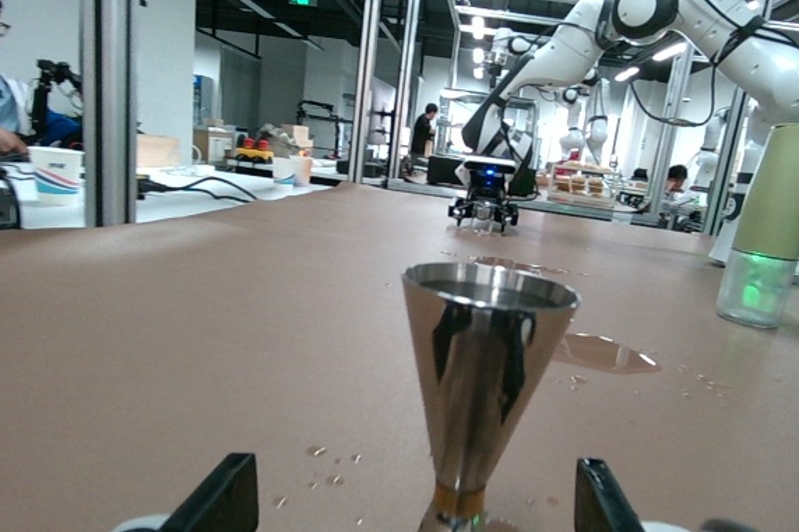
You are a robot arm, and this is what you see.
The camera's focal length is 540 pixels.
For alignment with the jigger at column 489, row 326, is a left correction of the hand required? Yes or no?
no
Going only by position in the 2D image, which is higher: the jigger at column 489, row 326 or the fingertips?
the jigger at column 489, row 326
